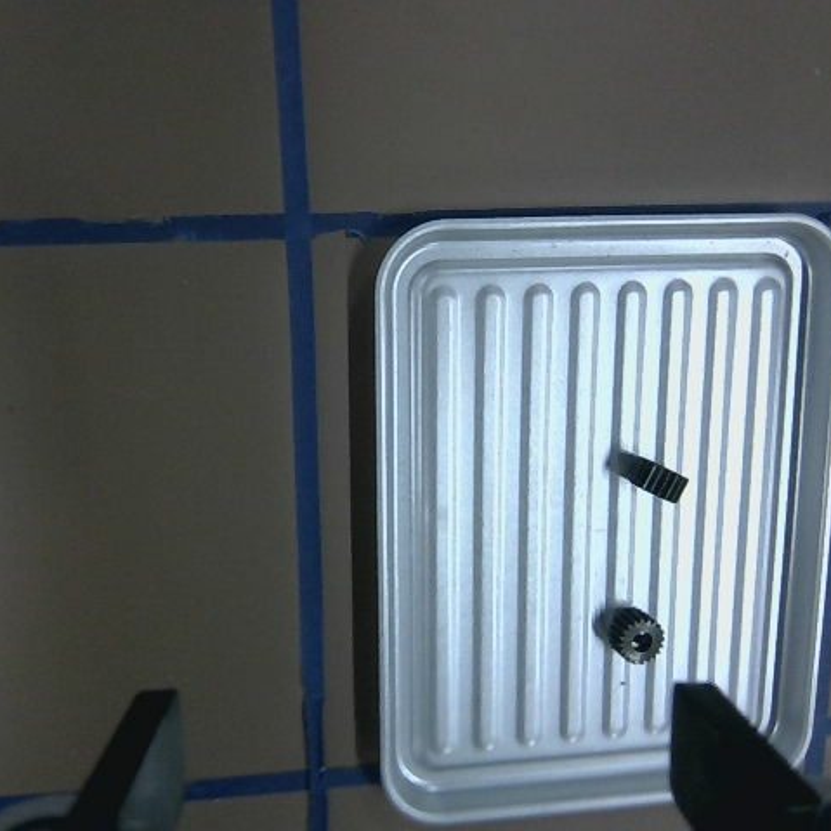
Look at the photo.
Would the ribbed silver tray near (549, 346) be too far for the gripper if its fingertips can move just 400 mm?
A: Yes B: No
B
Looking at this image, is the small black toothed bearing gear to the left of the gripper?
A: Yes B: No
B
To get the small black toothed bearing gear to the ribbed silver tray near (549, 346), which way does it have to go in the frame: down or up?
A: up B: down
A
